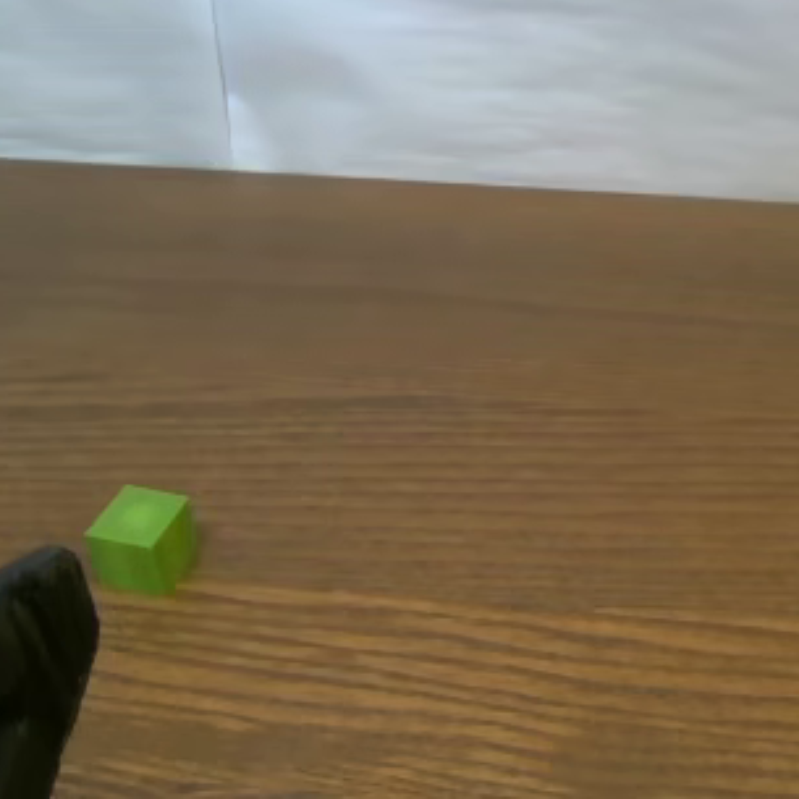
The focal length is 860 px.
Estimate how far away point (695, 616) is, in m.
0.311
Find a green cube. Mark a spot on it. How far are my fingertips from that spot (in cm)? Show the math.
Where the fingertips would meet: at (515, 589), depth ~ 9.8 cm
Green cube: at (140, 535), depth ~ 29.8 cm
Ahead = object depth - fingertip depth = 29.8 - 9.8 = 20.0 cm
Right of the fingertips ~ -13.0 cm
Down from the fingertips ~ 4.1 cm
Straight-line distance = sqrt(ahead**2 + right**2 + down**2) = sqrt(20.0**2 + (-13.0)**2 + 4.1**2) = 24.2 cm
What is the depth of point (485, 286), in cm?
50.9
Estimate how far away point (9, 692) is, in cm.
8.4
